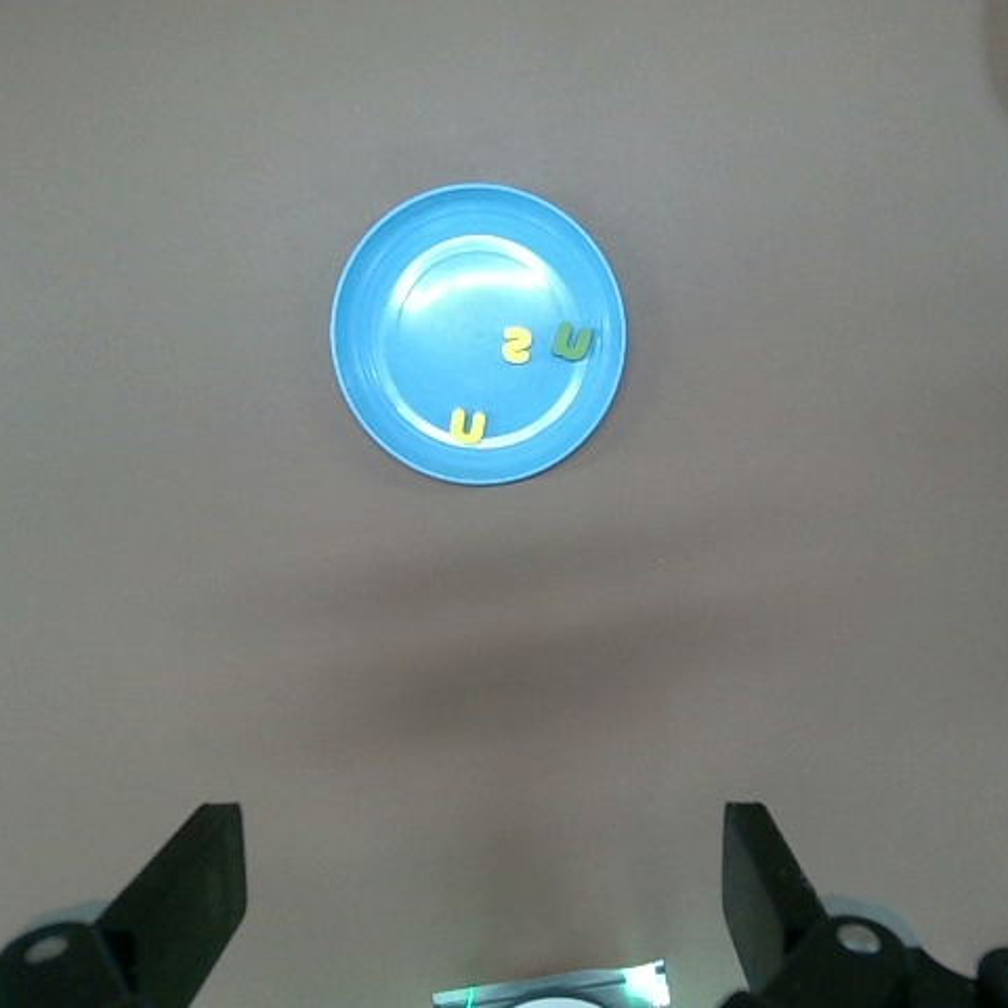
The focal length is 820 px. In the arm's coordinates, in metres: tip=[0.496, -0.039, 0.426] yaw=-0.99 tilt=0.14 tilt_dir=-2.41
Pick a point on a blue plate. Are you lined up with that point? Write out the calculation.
Blue plate: pixel (477, 316)
Where the gripper would land: (510, 470)
Gap right in the picture ≈ -0.020 m
Gap up in the picture ≈ 0.106 m
Picture right, in the arm's axes = (cos(yaw), sin(yaw)) = (cos(-0.99), sin(-0.99)) = (0.549, -0.836)
Picture up, in the arm's axes = (-sin(yaw), cos(yaw)) = (0.836, 0.549)
Move = gap right × picture right + gap up × picture up = -0.020 × (0.549, -0.836) + 0.106 × (0.836, 0.549) = (0.078, 0.075) m
Target = tip + move = (0.496, -0.039) + (0.078, 0.075) = (0.574, 0.036) m
Length of the move = √(0.078² + 0.075²) = 0.108 m
Lined up (within 0.02 m)? 0.108 ≥ 0.02, so no
